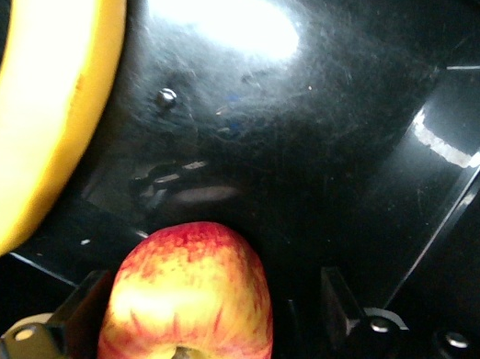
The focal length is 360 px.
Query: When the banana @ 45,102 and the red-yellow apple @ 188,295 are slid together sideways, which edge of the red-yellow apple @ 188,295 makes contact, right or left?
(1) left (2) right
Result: 1
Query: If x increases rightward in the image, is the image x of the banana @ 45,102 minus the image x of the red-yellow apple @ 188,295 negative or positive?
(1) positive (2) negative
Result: 2
